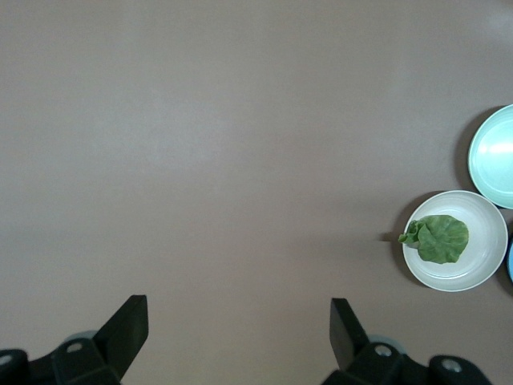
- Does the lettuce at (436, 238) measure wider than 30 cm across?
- No.
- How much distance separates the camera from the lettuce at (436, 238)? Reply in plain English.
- From the lens, the lettuce at (436, 238) is about 59.5 cm away.
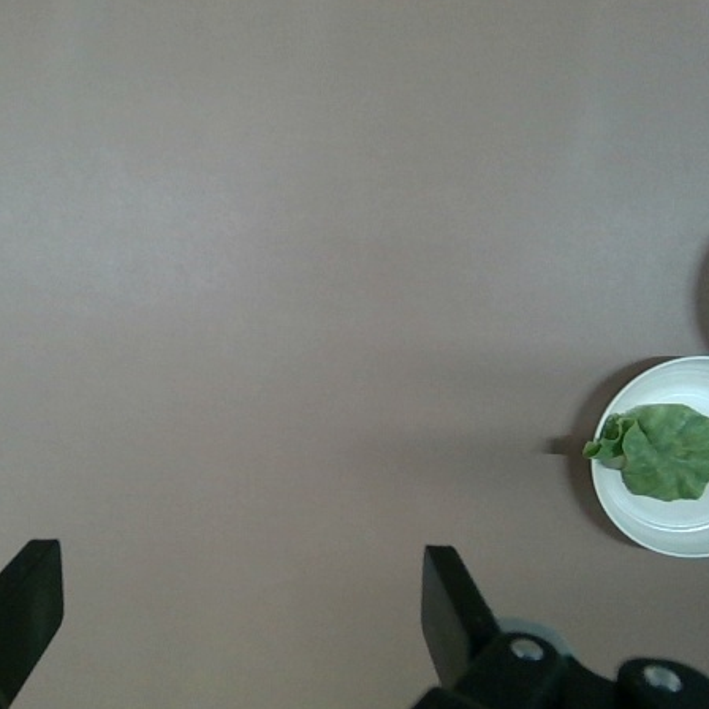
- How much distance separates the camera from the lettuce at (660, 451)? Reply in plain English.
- From the lens, the lettuce at (660, 451) is about 59.2 cm away.
